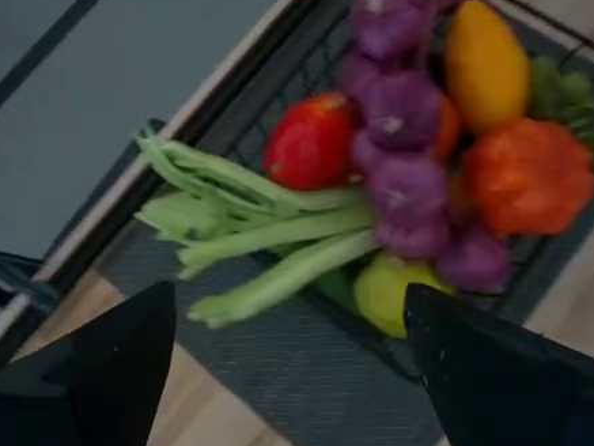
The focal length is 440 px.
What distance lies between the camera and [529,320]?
42.3 cm

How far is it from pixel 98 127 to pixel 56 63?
0.920ft

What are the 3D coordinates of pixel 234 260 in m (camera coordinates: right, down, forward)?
(-0.063, 0.037, 0.434)

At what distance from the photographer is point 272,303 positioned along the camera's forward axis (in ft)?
0.955

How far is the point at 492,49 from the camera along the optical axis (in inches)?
12.99

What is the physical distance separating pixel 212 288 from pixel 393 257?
0.184 meters

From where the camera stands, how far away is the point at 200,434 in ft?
1.318

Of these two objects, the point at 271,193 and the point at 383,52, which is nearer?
the point at 383,52

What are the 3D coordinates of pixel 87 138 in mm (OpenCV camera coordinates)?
(-652, -265, 1317)

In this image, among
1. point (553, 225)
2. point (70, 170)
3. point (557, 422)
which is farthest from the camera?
point (70, 170)

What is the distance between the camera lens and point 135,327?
7.5cm

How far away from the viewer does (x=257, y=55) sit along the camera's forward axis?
463 millimetres

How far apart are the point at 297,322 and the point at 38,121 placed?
1.294 m

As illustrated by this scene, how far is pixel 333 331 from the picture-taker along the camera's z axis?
16.55 inches

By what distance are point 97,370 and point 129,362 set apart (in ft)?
0.039

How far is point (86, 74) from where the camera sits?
53.54 inches

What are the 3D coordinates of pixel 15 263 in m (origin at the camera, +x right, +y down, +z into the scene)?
(-0.278, 0.039, 0.409)

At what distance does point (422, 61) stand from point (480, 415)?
270mm

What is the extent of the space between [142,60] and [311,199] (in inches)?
49.22

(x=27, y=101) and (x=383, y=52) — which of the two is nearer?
(x=383, y=52)

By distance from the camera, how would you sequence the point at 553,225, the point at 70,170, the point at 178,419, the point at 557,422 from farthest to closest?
the point at 70,170 → the point at 178,419 → the point at 553,225 → the point at 557,422

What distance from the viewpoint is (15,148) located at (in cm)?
131.3

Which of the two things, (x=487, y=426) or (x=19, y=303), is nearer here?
(x=487, y=426)
